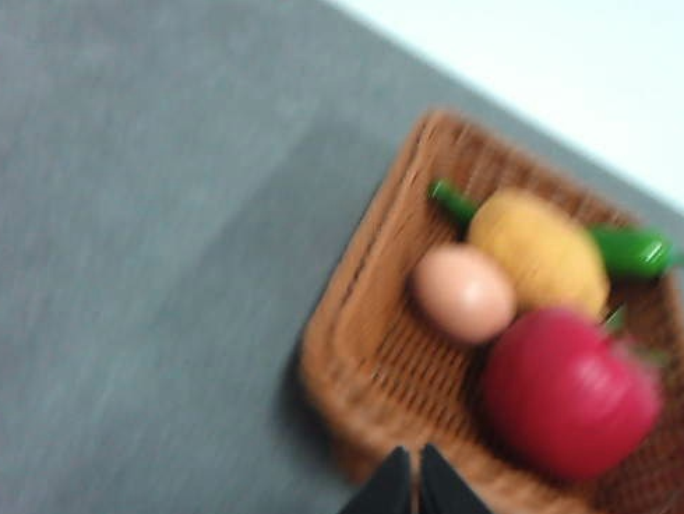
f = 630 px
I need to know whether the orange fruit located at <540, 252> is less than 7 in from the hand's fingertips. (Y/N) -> N
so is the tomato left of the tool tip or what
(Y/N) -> N
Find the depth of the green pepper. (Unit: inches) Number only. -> 16
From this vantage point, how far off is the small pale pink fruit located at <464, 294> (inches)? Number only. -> 13
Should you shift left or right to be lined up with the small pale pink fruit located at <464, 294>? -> right
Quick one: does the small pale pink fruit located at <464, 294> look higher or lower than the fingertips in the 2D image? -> higher
